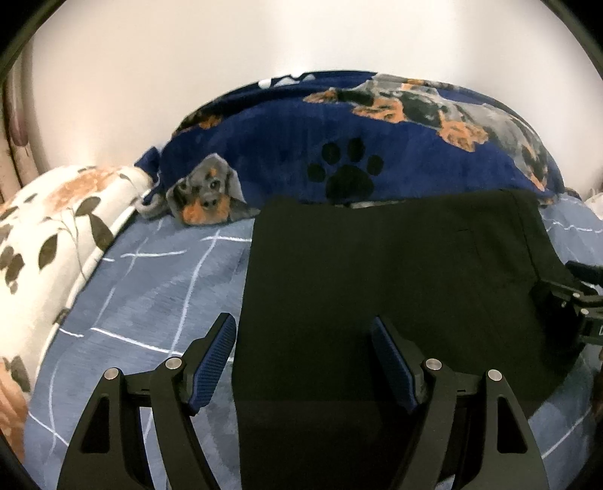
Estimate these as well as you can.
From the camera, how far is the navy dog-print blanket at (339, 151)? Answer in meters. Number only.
0.19
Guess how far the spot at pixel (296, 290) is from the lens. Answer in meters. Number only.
0.13
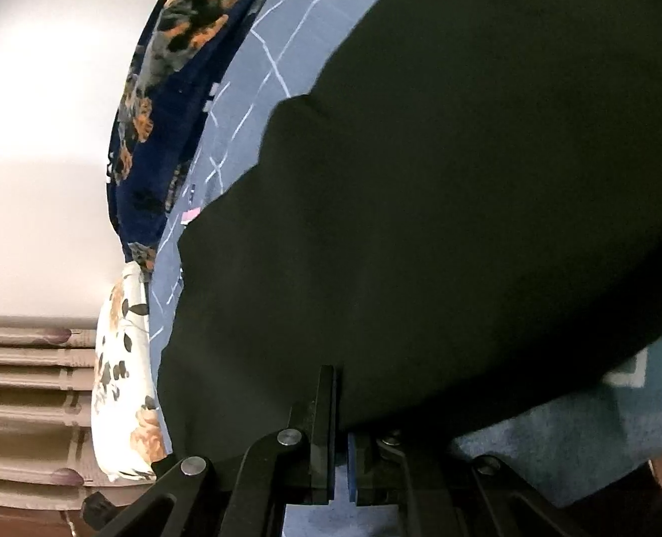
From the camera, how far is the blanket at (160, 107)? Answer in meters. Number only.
0.36
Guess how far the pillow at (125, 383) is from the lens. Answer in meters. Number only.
0.64
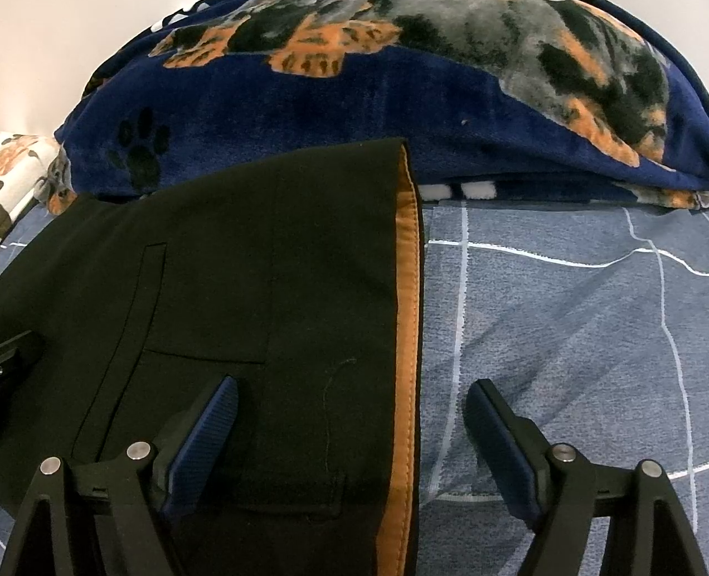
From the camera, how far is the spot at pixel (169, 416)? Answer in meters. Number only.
0.11
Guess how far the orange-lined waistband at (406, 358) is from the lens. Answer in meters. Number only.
0.10
